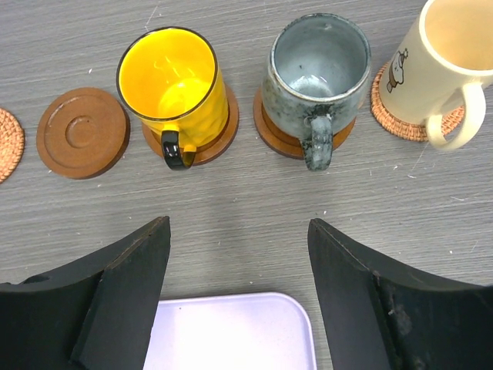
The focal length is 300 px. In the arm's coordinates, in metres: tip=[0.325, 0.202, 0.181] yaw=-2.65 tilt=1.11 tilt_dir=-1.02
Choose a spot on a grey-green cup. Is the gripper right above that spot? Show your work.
Grey-green cup: at (316, 73)
Going straight down, the gripper lands at: (260, 243)
Offset right in the image ≈ 0.063 m
Offset up in the image ≈ 0.171 m
Image right, in the arm's axes = (cos(yaw), sin(yaw)) = (cos(-2.65), sin(-2.65)) = (-0.882, -0.472)
Image up, in the arm's axes = (-sin(yaw), cos(yaw)) = (0.472, -0.882)
Move = offset right × image right + offset up × image up = 0.063 × (-0.882, -0.472) + 0.171 × (0.472, -0.882) = (0.025, -0.181) m
New position = tip + move = (0.325, 0.202) + (0.025, -0.181) = (0.350, 0.021) m
Length of the move = √(0.025² + (-0.181)²) = 0.183 m
Lined up (within 0.02 m)? 0.183 ≥ 0.02, so no
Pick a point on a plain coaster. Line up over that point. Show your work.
Plain coaster: at (82, 133)
Going straight down, the gripper lands at: (260, 243)
Offset right in the image ≈ -0.203 m
Offset up in the image ≈ 0.126 m
Image right, in the arm's axes = (cos(yaw), sin(yaw)) = (cos(-2.65), sin(-2.65)) = (-0.882, -0.472)
Image up, in the arm's axes = (-sin(yaw), cos(yaw)) = (0.472, -0.882)
Move = offset right × image right + offset up × image up = -0.203 × (-0.882, -0.472) + 0.126 × (0.472, -0.882) = (0.239, -0.015) m
New position = tip + move = (0.325, 0.202) + (0.239, -0.015) = (0.564, 0.187) m
Length of the move = √(0.239² + (-0.015)²) = 0.239 m
Lined up to begin with (within 0.02 m)? 0.239 ≥ 0.02, so no
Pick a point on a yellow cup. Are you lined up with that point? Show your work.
Yellow cup: at (173, 85)
Going straight down, the gripper lands at: (260, 243)
Offset right in the image ≈ -0.089 m
Offset up in the image ≈ 0.169 m
Image right, in the arm's axes = (cos(yaw), sin(yaw)) = (cos(-2.65), sin(-2.65)) = (-0.882, -0.472)
Image up, in the arm's axes = (-sin(yaw), cos(yaw)) = (0.472, -0.882)
Move = offset right × image right + offset up × image up = -0.089 × (-0.882, -0.472) + 0.169 × (0.472, -0.882) = (0.158, -0.107) m
New position = tip + move = (0.325, 0.202) + (0.158, -0.107) = (0.483, 0.095) m
Length of the move = √(0.158² + (-0.107)²) = 0.191 m
Lined up (within 0.02 m)? 0.191 ≥ 0.02, so no
